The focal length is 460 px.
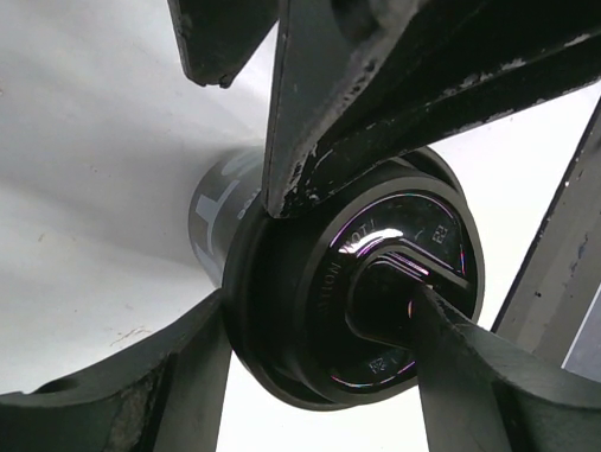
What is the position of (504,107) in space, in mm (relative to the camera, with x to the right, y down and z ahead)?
(40, -23, 89)

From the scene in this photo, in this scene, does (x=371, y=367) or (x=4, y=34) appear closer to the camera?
(x=371, y=367)

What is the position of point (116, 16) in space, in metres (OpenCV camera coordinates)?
(-0.069, -0.079, 0.180)

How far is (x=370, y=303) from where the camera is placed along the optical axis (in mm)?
134

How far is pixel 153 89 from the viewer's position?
0.192 metres

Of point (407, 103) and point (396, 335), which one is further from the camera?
point (396, 335)

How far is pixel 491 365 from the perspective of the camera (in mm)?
79

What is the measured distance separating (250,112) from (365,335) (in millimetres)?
124

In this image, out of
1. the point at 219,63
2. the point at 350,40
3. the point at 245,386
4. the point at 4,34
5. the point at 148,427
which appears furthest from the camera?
the point at 245,386

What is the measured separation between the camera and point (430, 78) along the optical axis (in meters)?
0.083

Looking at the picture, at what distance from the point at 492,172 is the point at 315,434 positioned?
0.204m

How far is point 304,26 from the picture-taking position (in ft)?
0.196

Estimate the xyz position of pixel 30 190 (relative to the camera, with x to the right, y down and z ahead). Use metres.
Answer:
(-0.101, -0.013, 0.178)

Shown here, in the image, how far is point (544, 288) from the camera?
0.360 metres

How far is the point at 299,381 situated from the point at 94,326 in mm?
109

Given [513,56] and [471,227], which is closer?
[513,56]

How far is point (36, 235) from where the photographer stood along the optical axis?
0.183m

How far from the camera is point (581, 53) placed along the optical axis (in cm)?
7.6

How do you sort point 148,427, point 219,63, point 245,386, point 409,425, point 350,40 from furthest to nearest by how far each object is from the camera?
point 409,425
point 245,386
point 219,63
point 148,427
point 350,40

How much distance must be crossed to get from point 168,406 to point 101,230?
0.417 ft

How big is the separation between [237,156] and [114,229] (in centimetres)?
6.0

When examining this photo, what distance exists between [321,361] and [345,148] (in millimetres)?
62

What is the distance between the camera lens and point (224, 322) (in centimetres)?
13.0
